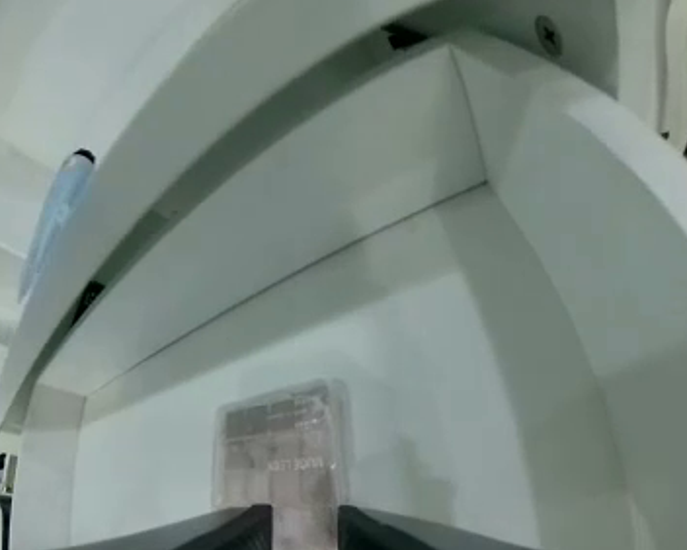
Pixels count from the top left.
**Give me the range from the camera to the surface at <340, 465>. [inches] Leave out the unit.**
4.6

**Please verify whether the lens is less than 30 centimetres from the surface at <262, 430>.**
Yes

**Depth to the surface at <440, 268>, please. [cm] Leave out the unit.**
15.6

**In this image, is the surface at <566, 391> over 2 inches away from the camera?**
Yes

